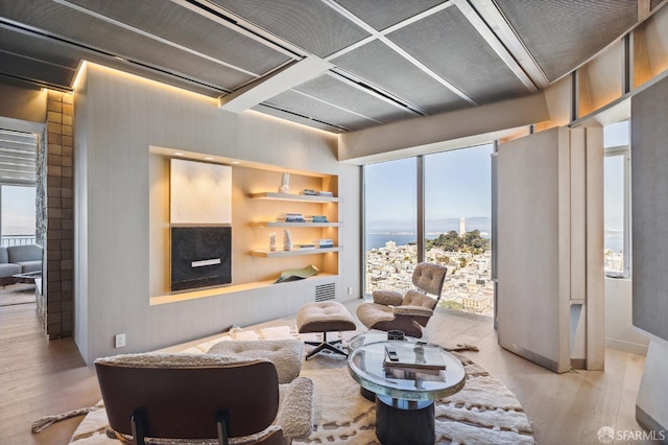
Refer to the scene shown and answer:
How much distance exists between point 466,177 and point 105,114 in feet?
14.4

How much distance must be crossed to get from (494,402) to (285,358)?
5.18 feet

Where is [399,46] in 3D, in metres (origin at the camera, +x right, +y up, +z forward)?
(0.54, 1.44, 2.66)

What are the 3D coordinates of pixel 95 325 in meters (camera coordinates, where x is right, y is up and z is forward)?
(-2.26, -0.97, 3.07)

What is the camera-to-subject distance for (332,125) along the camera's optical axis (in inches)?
196

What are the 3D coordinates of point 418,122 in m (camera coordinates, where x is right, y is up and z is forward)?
(1.17, 1.39, 4.51)

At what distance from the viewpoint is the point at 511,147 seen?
346 centimetres

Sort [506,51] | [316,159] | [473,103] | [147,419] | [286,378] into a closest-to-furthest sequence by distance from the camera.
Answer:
[147,419] < [286,378] < [506,51] < [473,103] < [316,159]

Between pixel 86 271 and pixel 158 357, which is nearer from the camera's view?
pixel 158 357

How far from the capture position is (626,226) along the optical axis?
3.55 meters

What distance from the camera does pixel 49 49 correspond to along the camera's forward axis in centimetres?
277

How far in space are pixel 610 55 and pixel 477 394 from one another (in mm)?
2936

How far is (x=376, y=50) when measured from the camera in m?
2.73

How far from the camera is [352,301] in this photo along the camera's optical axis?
5602 mm

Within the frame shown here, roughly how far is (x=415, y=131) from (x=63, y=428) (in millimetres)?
4609

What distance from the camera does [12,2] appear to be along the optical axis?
7.02ft

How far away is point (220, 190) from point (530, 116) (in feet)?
12.4

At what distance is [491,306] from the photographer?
174 inches

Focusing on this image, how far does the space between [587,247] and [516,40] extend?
6.41 ft

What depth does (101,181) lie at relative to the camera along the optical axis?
3117 millimetres

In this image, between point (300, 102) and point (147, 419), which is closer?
point (147, 419)

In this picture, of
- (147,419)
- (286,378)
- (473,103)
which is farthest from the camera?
(473,103)

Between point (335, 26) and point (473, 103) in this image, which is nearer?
point (335, 26)
